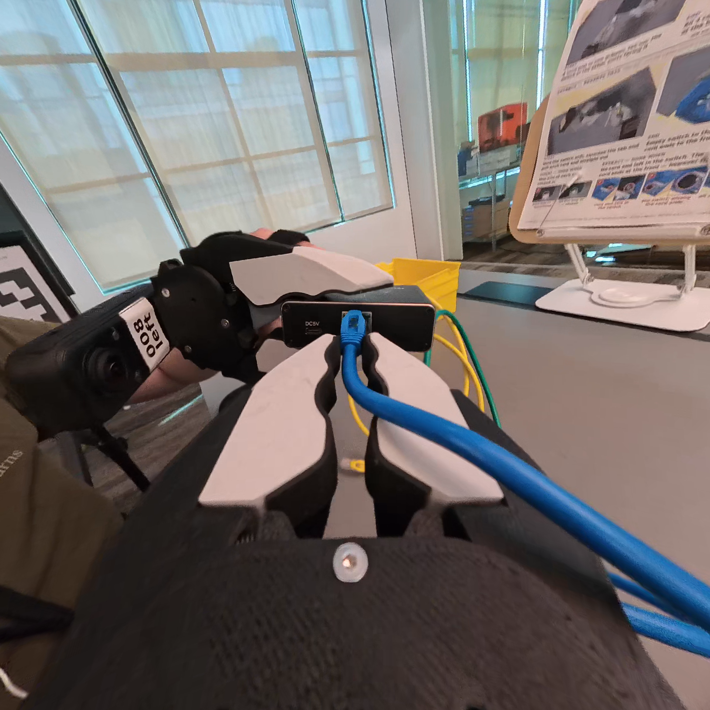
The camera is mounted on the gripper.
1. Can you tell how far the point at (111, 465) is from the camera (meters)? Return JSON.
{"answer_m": 1.66}
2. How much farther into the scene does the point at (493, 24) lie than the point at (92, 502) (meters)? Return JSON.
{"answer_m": 3.27}
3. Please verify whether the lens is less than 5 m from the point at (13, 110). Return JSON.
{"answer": true}
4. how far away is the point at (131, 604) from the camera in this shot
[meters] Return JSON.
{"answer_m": 0.05}
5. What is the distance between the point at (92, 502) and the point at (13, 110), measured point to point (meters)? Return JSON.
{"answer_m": 2.94}
